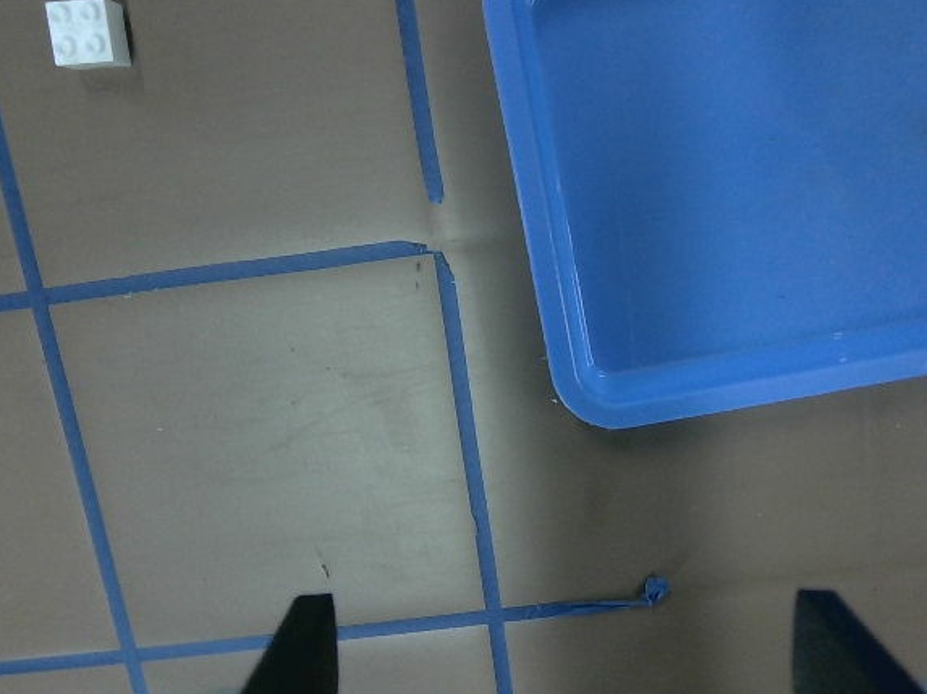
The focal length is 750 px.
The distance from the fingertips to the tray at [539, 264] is 25.6 cm.
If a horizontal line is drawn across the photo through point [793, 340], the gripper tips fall below it.
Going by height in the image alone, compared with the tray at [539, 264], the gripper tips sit lower.
